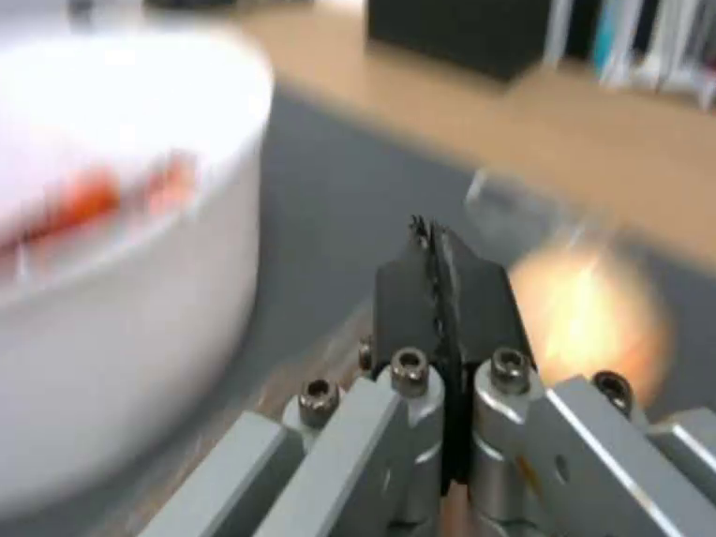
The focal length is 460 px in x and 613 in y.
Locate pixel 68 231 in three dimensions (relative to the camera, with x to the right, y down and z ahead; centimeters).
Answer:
(-15.7, -1.5, 25.9)

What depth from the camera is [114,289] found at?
16.4 centimetres

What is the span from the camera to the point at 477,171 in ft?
1.100

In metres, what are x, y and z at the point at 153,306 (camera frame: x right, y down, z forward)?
(-0.078, 0.011, 0.181)

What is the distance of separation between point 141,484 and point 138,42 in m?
0.214

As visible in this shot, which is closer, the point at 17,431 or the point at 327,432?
the point at 327,432

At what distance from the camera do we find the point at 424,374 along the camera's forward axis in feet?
0.302

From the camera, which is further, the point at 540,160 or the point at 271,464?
the point at 540,160

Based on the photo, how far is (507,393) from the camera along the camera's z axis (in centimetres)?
9.0

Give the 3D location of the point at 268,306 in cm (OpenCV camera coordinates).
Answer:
(-4.8, 1.5, 25.1)

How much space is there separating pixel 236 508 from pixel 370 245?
0.711 feet

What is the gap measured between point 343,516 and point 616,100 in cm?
45.4

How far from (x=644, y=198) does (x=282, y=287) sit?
0.257 meters

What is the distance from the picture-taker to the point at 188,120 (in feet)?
1.020

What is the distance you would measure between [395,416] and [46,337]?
0.435 feet

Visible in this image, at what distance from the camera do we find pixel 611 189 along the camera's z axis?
31.9 cm

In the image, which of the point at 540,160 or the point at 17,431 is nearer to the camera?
the point at 17,431

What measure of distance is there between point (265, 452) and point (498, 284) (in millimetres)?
68

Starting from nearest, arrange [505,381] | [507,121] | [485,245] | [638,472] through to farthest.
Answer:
[638,472]
[505,381]
[485,245]
[507,121]

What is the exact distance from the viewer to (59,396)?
0.173 metres

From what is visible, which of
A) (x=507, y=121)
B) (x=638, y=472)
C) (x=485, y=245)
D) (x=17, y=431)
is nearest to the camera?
(x=638, y=472)

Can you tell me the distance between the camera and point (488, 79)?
0.453 meters

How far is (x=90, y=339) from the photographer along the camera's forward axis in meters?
0.167
